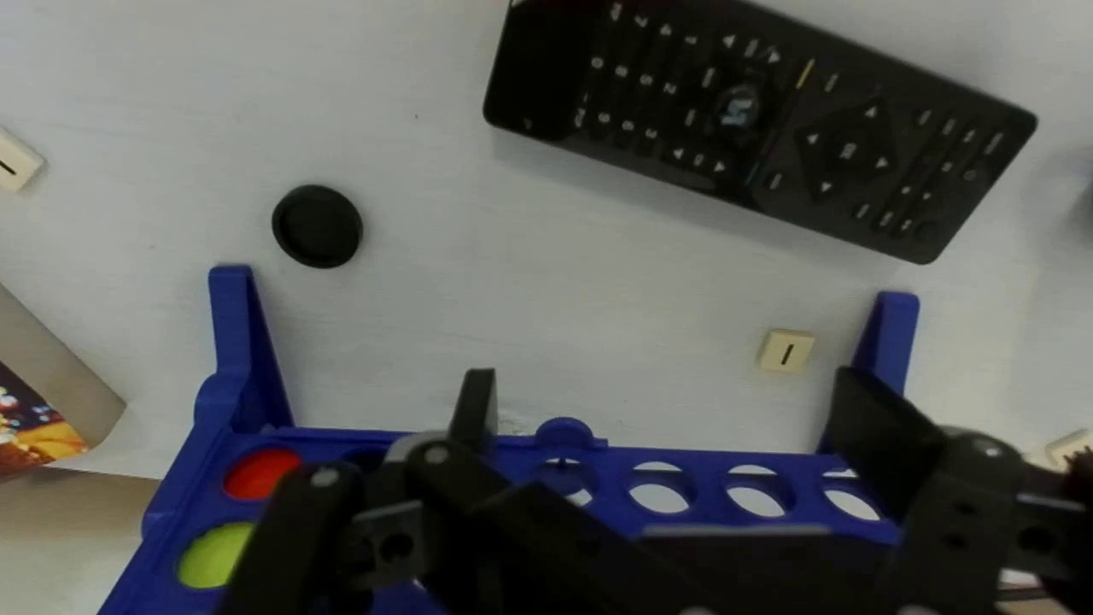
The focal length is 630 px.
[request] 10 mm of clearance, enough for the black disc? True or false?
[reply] False.
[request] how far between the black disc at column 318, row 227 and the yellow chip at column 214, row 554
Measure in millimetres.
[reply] 115 mm.
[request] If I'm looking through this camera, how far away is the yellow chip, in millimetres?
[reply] 192 mm.
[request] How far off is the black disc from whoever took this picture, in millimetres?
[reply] 235 mm.
